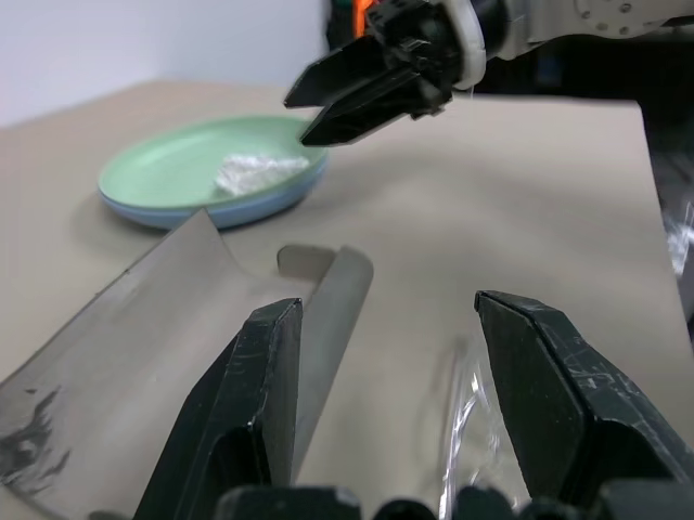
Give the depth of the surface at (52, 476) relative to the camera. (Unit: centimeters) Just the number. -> 16.1
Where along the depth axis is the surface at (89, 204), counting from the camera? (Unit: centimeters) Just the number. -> 36.7
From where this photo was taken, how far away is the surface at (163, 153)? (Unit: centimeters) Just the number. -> 41.4
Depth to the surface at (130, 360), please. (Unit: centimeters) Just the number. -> 19.7
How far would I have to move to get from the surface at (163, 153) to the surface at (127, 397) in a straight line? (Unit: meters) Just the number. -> 0.291
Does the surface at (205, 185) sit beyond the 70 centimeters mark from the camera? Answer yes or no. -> no
